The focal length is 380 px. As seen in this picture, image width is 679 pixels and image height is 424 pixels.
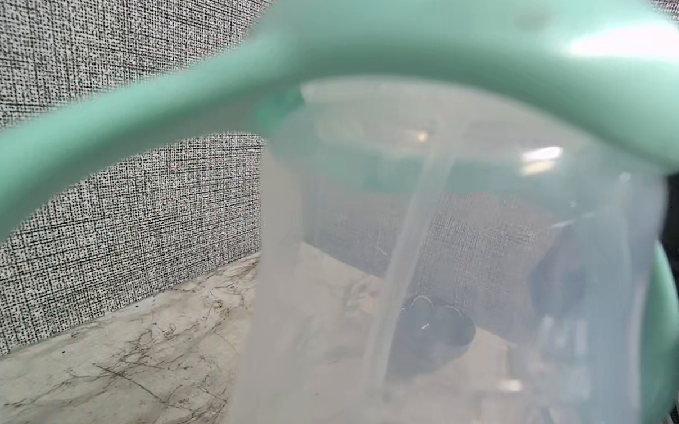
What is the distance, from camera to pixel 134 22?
0.518m

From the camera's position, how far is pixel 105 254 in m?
0.543

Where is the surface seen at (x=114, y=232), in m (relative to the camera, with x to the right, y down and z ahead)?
(-0.293, 0.030, 0.551)

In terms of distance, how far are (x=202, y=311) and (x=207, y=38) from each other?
1.213 ft

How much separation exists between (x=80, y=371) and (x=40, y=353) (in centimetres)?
5.4

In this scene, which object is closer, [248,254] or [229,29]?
[229,29]

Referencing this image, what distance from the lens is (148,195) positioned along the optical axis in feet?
1.910

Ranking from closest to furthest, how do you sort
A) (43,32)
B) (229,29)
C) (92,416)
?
1. (92,416)
2. (43,32)
3. (229,29)

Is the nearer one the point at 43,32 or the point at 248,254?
the point at 43,32

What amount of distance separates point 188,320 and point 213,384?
0.125 m

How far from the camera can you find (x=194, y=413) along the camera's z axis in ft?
1.273

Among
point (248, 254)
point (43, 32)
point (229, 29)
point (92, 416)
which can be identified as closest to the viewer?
point (92, 416)

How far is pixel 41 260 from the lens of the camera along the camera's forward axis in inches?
19.09

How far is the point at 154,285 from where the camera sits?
0.607 meters

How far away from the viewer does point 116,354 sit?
0.452 metres

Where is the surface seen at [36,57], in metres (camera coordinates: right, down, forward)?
(-0.304, -0.144, 0.451)

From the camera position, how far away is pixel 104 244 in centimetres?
54.1

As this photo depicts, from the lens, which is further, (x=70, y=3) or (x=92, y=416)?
(x=70, y=3)

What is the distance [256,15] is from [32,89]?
0.333 metres

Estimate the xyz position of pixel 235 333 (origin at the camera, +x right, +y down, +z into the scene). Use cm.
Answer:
(-13.2, 15.2, 50.9)

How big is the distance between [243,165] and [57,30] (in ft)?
1.024

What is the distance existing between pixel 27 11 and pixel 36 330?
319mm

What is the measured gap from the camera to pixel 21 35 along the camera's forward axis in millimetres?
437
